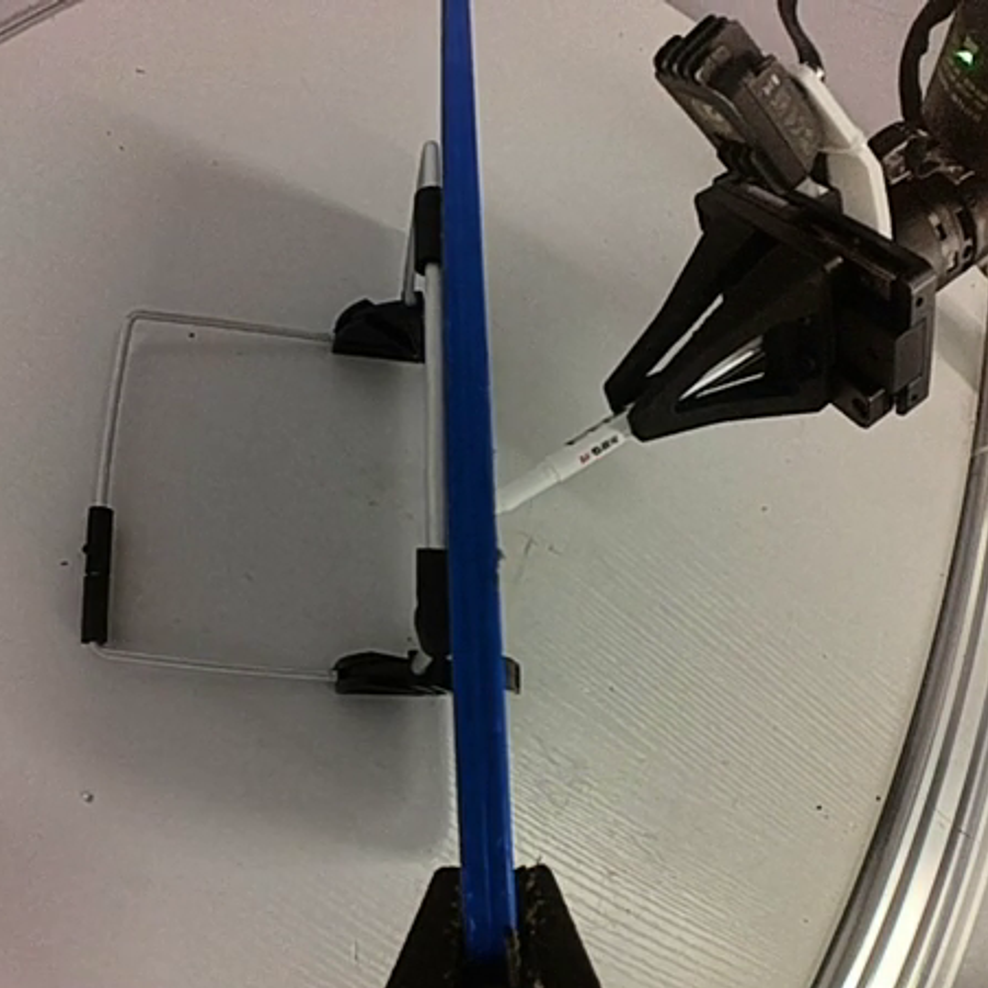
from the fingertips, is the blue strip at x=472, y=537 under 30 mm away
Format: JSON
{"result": false}
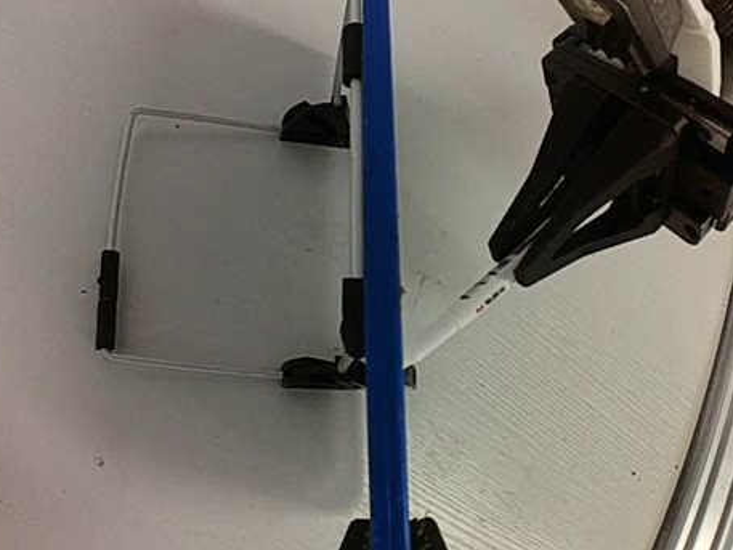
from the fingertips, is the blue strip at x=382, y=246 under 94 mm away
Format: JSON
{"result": true}
